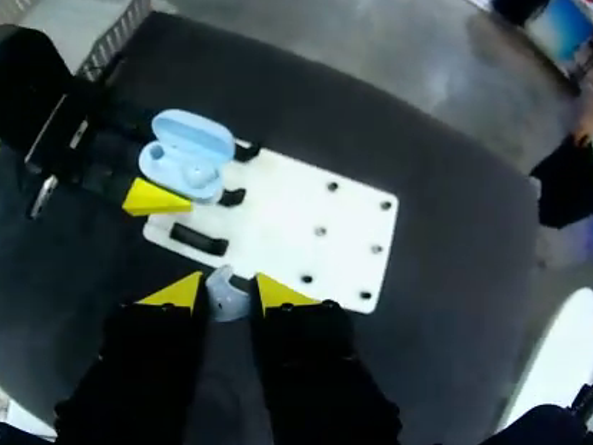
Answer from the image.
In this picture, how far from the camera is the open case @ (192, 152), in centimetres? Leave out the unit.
15.7
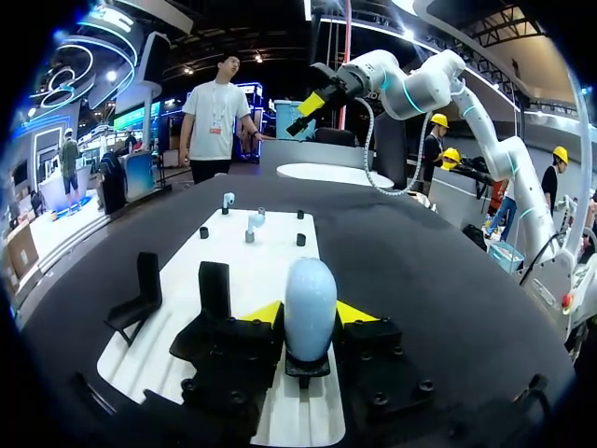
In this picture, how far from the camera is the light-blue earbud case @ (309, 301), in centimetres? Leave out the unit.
7.3
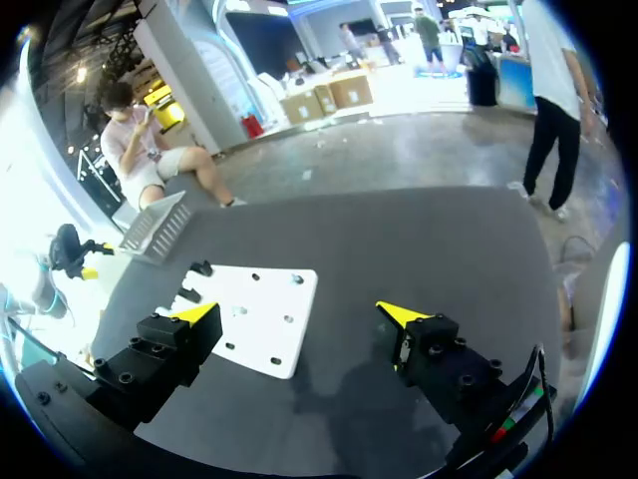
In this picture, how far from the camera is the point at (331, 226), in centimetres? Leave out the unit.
36.0
